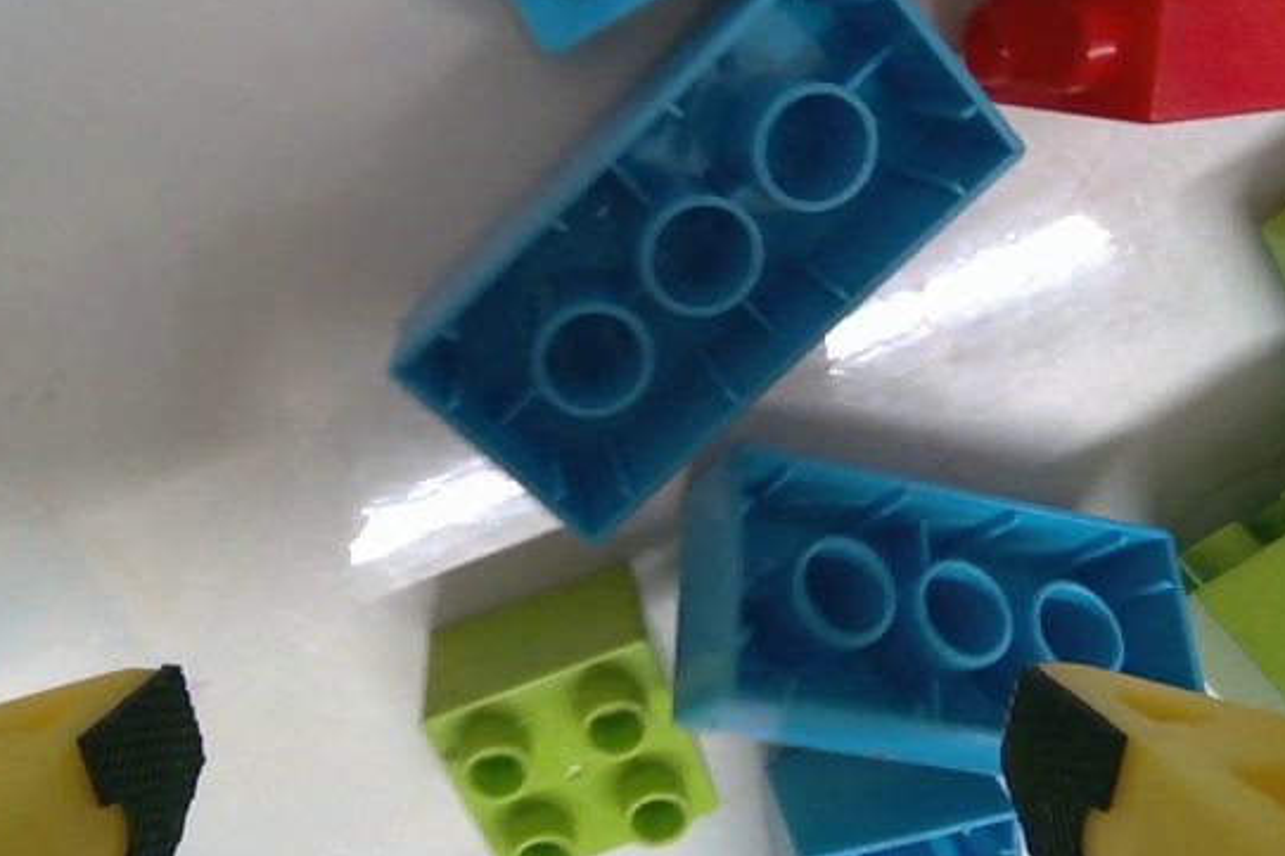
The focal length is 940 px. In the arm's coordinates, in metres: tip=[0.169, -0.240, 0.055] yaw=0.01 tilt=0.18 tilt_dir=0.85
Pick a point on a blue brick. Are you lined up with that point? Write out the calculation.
Blue brick: pixel (866, 615)
Spot straight below the gripper: (558, 526)
Error right in the picture ~ 0.034 m
Error up in the picture ~ 0.000 m
Picture right, in the arm's axes = (cos(yaw), sin(yaw)) = (cos(0.01), sin(0.01)) = (1.000, 0.010)
Picture up, in the arm's axes = (-sin(yaw), cos(yaw)) = (-0.010, 1.000)
Move = error right * picture right + error up * picture up = 0.034 * (1.000, 0.010) + 0.000 * (-0.010, 1.000) = (0.034, 0.000) m
New position = tip + move = (0.169, -0.240) + (0.034, 0.000) = (0.203, -0.240) m
Length of the move = sqrt(0.034**2 + 0.000**2) = 0.034 m
Lined up (within 0.02 m)? 0.034 >= 0.02, so no
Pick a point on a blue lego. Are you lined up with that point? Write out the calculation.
Blue lego: pixel (812, 136)
Spot straight below the gripper: (558, 526)
Error right in the picture ~ 0.027 m
Error up in the picture ~ 0.055 m
Picture right, in the arm's axes = (cos(yaw), sin(yaw)) = (cos(0.01), sin(0.01)) = (1.000, 0.010)
Picture up, in the arm's axes = (-sin(yaw), cos(yaw)) = (-0.010, 1.000)
Move = error right * picture right + error up * picture up = 0.027 * (1.000, 0.010) + 0.055 * (-0.010, 1.000) = (0.026, 0.055) m
New position = tip + move = (0.169, -0.240) + (0.026, 0.055) = (0.195, -0.185) m
Length of the move = sqrt(0.026**2 + 0.055**2) = 0.061 m
Lined up (within 0.02 m)? 0.061 >= 0.02, so no
